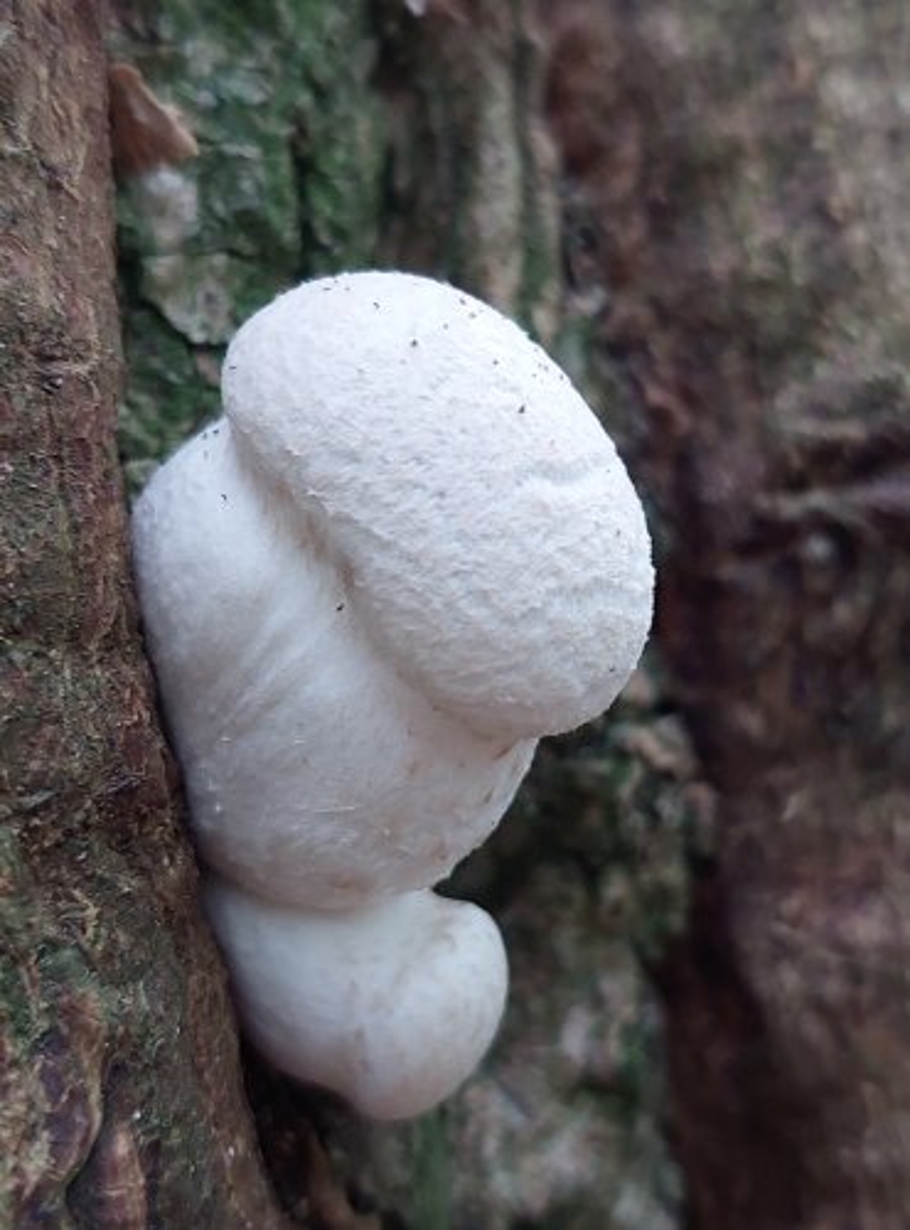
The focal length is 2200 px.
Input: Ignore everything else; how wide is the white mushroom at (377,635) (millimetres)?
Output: 55 millimetres wide.
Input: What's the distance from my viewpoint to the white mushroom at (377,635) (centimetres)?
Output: The camera is 25 centimetres from the white mushroom at (377,635).
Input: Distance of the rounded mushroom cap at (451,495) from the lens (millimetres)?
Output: About 239 millimetres from the camera.
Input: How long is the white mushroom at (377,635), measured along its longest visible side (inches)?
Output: Around 4 inches long.
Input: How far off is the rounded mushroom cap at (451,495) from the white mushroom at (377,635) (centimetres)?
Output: The distance is about 2 centimetres.
